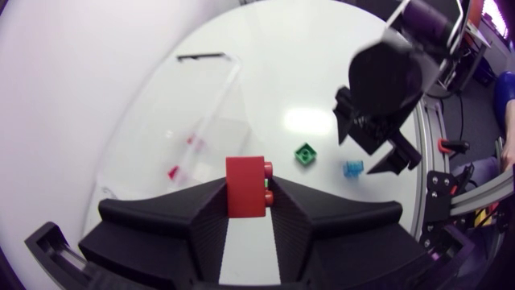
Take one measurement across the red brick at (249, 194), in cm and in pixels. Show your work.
Actual size ≈ 3.3 cm
Endpoints: (248, 156), (250, 217)
Size in pixels = √((250 − 248)² + (217 − 156)²) = 61 px
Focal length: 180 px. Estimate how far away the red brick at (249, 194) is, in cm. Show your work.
Distance = focal length × actual size / size in pixels = 180 × 3.3 / 61 = 9.7 cm
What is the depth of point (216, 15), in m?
0.929
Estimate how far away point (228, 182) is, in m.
0.093
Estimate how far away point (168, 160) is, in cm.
41.7
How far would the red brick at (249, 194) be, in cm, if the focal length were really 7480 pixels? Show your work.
Distance = focal length × actual size / size in pixels = 7480 × 3.3 / 61 = 404.7 cm
